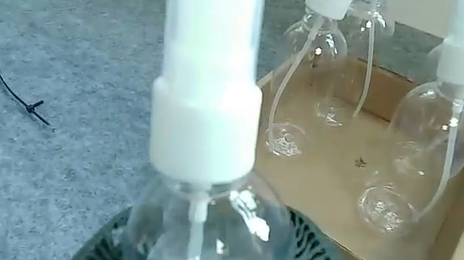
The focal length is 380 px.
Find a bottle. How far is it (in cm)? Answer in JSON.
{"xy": [315, 44], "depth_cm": 21.6}
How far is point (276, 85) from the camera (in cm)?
24.8
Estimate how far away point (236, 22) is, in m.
0.075
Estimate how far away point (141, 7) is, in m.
0.423
